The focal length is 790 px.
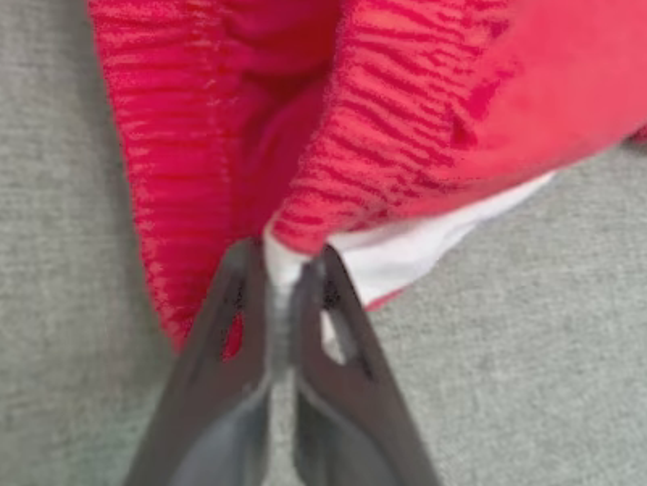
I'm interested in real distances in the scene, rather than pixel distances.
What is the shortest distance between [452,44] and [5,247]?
0.06m

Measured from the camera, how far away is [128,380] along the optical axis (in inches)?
4.21

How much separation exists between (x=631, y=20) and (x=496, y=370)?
0.221 ft

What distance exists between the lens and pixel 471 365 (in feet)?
0.49

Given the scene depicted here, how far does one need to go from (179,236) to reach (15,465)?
38 mm

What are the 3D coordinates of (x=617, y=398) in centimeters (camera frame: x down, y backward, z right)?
(3.3, -17.7, 6.3)

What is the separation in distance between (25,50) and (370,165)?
5.1 cm

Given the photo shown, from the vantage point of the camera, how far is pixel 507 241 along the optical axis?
6.44 inches

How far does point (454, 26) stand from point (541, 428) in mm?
89

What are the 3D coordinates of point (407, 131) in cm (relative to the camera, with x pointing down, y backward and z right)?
(-1.4, -10.1, 1.1)

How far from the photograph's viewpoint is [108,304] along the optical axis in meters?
0.11

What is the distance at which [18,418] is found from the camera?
0.10 m

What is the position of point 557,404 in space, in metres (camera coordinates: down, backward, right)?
(0.032, -0.164, 0.047)

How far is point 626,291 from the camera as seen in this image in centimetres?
18.8

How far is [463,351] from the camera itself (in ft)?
0.49

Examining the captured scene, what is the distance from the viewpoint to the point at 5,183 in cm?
10.1

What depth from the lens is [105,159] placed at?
112 millimetres
